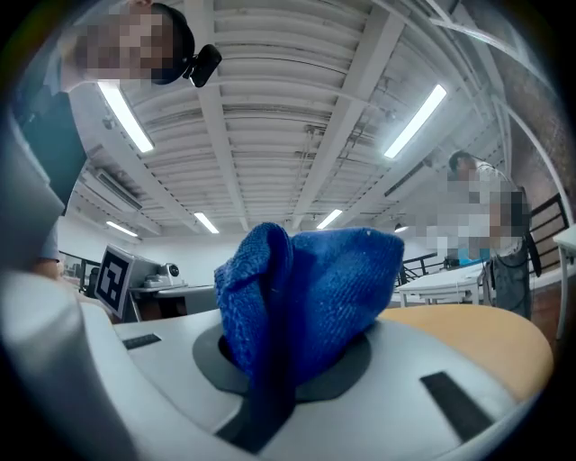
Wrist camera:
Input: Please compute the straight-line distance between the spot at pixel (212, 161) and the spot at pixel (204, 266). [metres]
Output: 2.879
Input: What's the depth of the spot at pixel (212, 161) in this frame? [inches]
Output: 78.0
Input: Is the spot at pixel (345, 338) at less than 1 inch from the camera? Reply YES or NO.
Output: NO
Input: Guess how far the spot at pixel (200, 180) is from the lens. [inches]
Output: 91.5
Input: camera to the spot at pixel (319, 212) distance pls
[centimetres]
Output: 403.2
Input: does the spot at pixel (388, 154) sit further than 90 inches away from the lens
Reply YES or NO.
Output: NO
